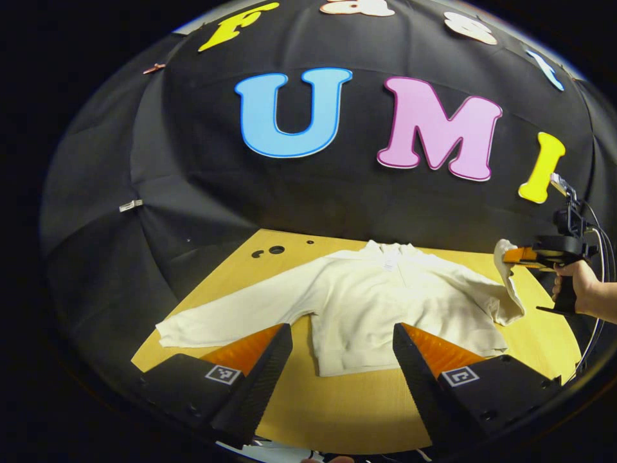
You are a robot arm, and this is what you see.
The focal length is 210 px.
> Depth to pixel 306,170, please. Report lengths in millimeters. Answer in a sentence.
Looking through the camera, pixel 306,170 is about 579 millimeters away.
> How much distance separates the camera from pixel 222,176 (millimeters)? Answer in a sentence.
In this image, the depth of pixel 222,176 is roughly 659 millimeters.
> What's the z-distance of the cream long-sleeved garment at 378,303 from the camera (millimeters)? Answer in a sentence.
From the viewpoint of this photo, the cream long-sleeved garment at 378,303 is 443 millimeters away.
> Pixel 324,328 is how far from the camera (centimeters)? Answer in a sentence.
The z-distance from the camera to pixel 324,328 is 37.9 centimeters.
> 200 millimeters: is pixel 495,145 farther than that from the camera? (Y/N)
Y
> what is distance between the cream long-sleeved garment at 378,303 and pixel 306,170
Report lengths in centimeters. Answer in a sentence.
The real-world distance between the cream long-sleeved garment at 378,303 and pixel 306,170 is approximately 45.5 centimeters.
